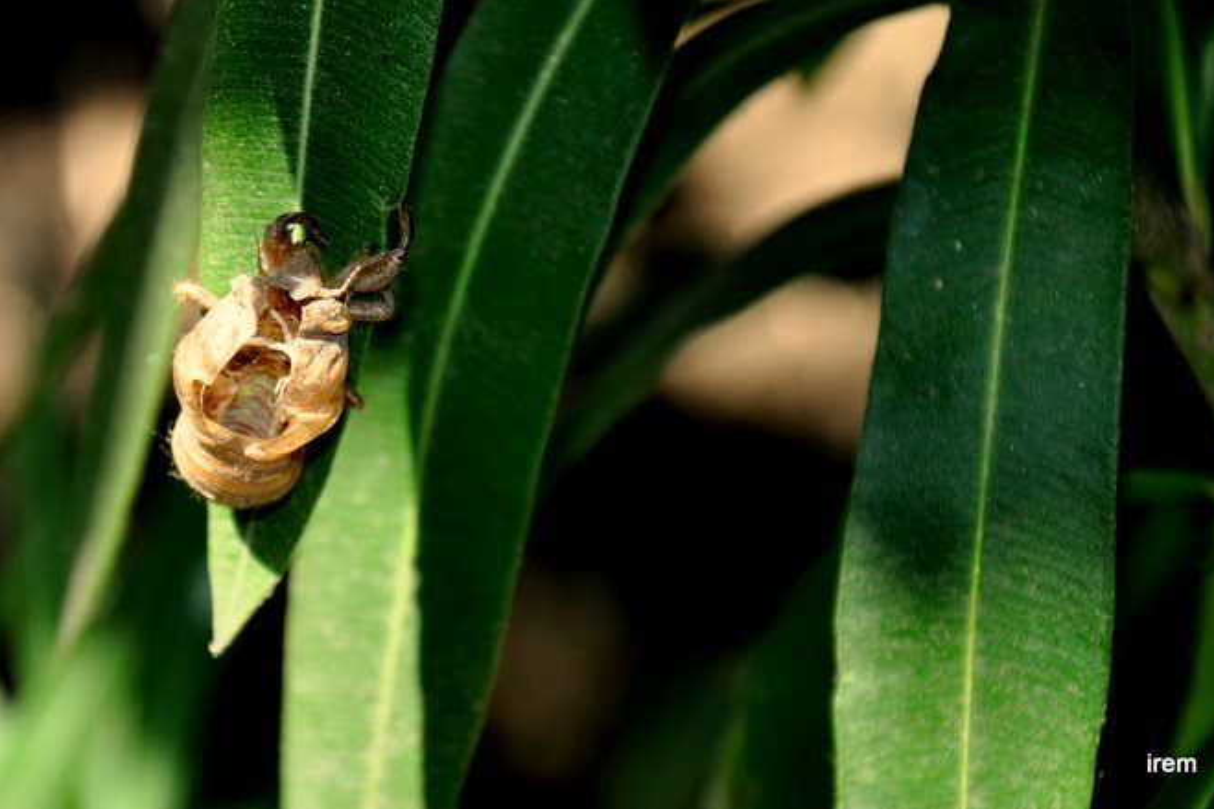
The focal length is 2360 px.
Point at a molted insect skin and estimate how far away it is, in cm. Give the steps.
Pixel: (269, 362)
Edges: (203, 494), (402, 207)
Size in the image = sqrt((402 - 203)^2 + (494 - 207)^2) = 349 px
Real size ≈ 2.8 cm
Depth = focal length * real size / size in the image = 2360 * 2.8 / 349 = 18.9 cm
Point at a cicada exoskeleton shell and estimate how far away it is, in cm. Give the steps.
Pixel: (234, 398)
Edges: (231, 505), (240, 277)
Size in the image = sqrt((240 - 231)^2 + (505 - 277)^2) = 228 px
Real size ≈ 1.8 cm
Depth = focal length * real size / size in the image = 2360 * 1.8 / 228 = 18.6 cm
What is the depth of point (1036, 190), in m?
0.196
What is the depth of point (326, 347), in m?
0.186
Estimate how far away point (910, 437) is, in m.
0.194
